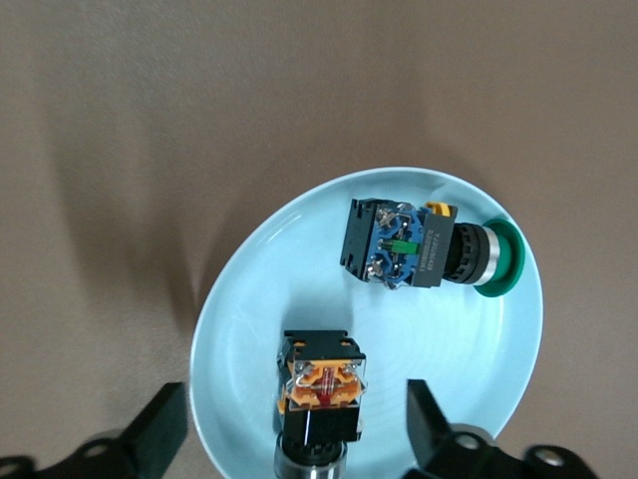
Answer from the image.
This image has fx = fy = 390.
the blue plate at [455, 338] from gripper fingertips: 10 centimetres
